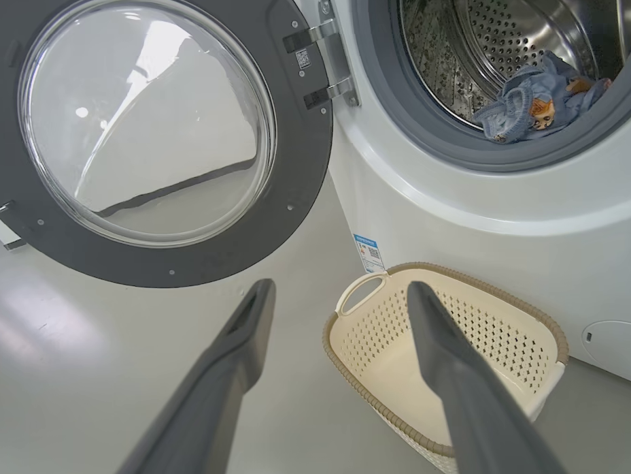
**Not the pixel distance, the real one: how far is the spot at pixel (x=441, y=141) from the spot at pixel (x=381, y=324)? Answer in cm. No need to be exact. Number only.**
32

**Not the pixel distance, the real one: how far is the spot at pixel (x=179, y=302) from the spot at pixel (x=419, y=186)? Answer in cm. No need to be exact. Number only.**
76

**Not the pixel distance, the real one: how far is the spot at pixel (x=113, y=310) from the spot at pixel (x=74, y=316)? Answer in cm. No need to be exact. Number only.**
17

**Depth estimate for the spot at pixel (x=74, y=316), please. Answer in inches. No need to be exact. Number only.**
43

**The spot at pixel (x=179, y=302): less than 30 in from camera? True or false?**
false

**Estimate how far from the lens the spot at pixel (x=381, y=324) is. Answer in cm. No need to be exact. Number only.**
57

